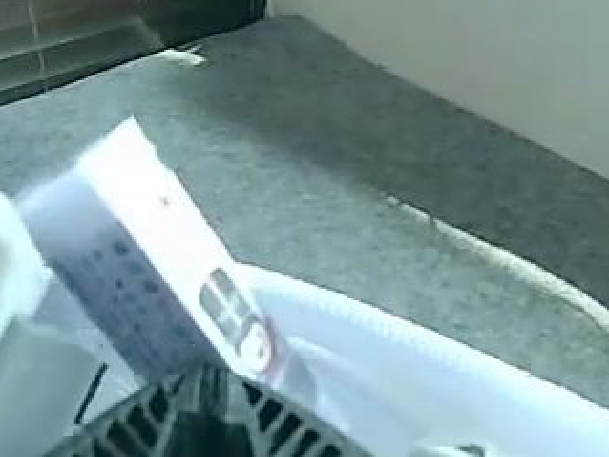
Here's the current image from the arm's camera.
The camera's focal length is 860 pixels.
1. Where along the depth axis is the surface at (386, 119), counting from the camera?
The surface at (386, 119) sits 0.515 m from the camera.
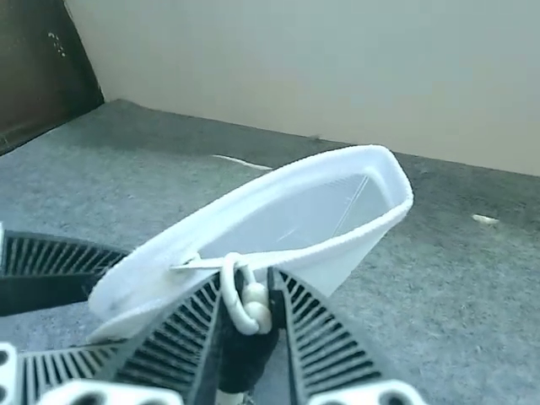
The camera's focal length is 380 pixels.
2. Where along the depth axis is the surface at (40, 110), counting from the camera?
The surface at (40, 110) sits 0.653 m from the camera.
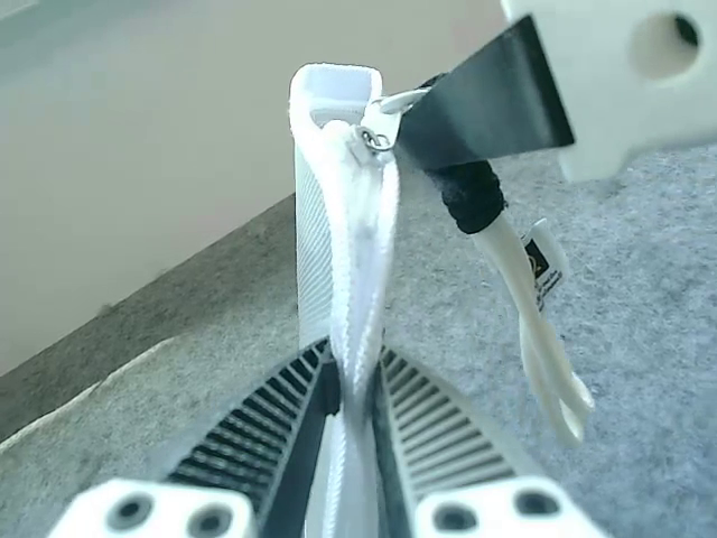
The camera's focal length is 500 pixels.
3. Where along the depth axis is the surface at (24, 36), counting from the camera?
The surface at (24, 36) sits 0.347 m from the camera.
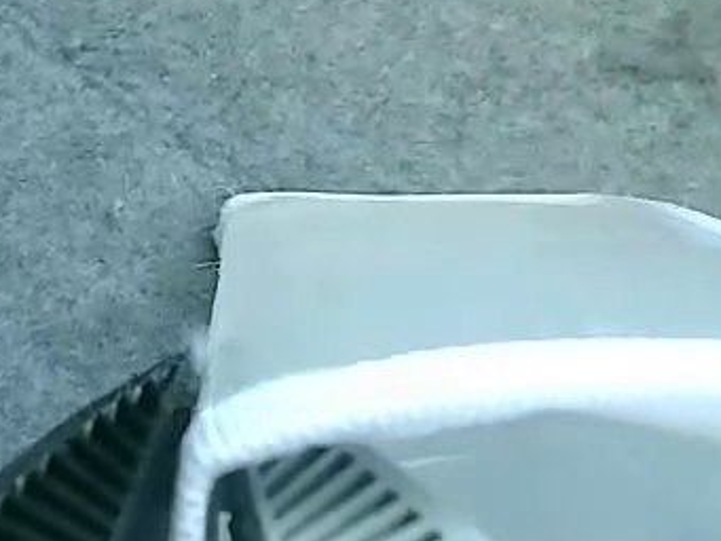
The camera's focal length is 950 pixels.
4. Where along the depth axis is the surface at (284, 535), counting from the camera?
The surface at (284, 535) sits 0.099 m from the camera.
